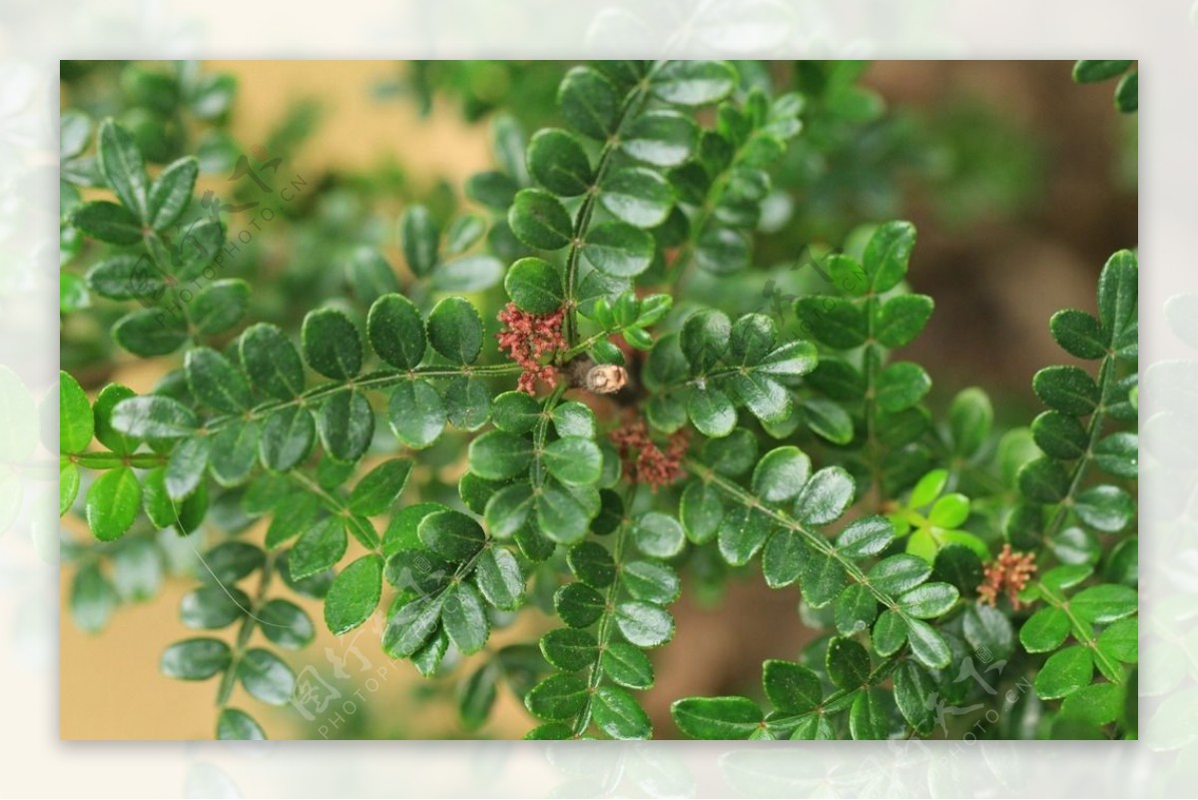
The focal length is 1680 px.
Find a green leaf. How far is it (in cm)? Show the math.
Pixel: (124, 168)
Edge pixels: (104, 120), (145, 223)
Apparent size = √((145 - 104)² + (223 - 120)²) = 111 px
Real size ≈ 1.3 cm
Depth = focal length · real size / apparent size = 1680 · 1.3 / 111 = 19.7 cm
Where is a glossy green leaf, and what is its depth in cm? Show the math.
Pixel: (717, 717)
Edge pixels: (670, 714), (763, 719)
Apparent size = √((763 - 670)² + (719 - 714)²) = 93 px
Real size ≈ 1.1 cm
Depth = focal length · real size / apparent size = 1680 · 1.1 / 93 = 19.9 cm
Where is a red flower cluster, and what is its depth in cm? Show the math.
Pixel: (531, 344)
Edge pixels: (514, 303), (534, 393)
Apparent size = √((534 - 514)² + (393 - 303)²) = 92 px
Real size ≈ 1.0 cm
Depth = focal length · real size / apparent size = 1680 · 1.0 / 92 = 18.3 cm
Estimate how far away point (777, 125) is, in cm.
21.0
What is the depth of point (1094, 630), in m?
0.200
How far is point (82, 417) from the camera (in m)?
0.187
